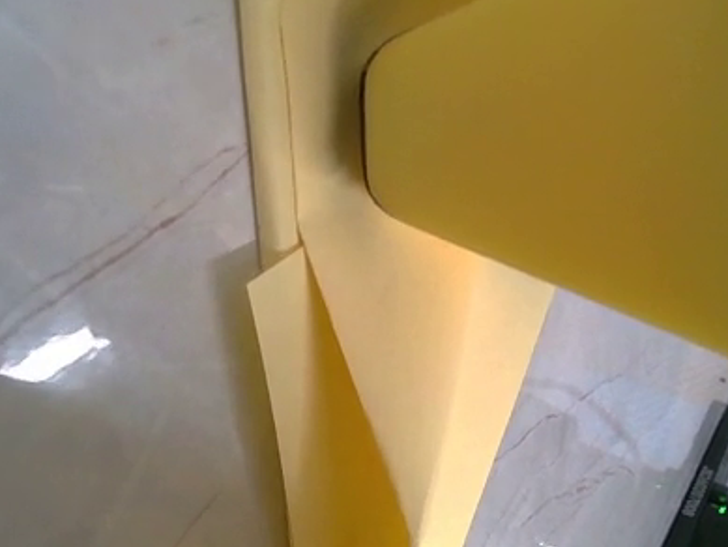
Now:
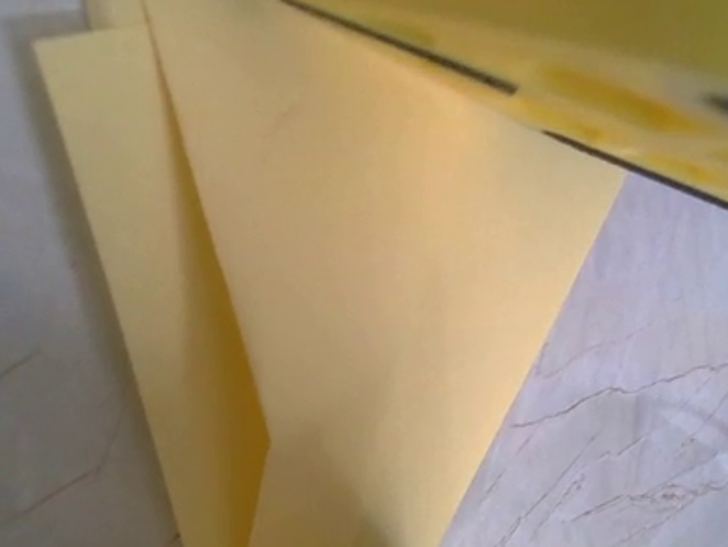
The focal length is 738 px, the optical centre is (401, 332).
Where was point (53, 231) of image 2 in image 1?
[230, 404]
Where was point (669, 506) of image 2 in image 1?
[580, 497]
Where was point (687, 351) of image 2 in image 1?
[594, 372]
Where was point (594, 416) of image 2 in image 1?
[536, 441]
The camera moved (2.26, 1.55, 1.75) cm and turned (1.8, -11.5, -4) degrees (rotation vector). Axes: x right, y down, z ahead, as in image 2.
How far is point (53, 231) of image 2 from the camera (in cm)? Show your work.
Same point in image 1: (230, 404)
Lens distortion: small
With the camera's turn undone = (230, 404) rotated by (-1.8, 11.5, 4) degrees = (375, 419)
Shift in x = 375 - 53 = 322 px
Pixels from centre = 375 - 401 = -26 px
Depth = (focal length * move right - pixels from centre * move ahead) / shift = (738 * 2.26 - (-26) * 1.75) / 322 = (1667.88 - (-45.5)) / 322 = 1713.38 / 322 = 5.3 cm
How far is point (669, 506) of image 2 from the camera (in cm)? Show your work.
Same point in image 1: (580, 497)
Lens distortion: small
With the camera's turn undone = (580, 497) rotated by (-1.8, 11.5, 4) degrees = (735, 553)
Shift in x = 735 - 669 = 66 px
Pixels from centre = 735 - 401 = 334 px
Depth = (focal length * move right - pixels from centre * move ahead) / shift = (738 * 2.26 - 334 * 1.75) / 66 = (1667.88 - 584.5) / 66 = 1083.38 / 66 = 16.4 cm
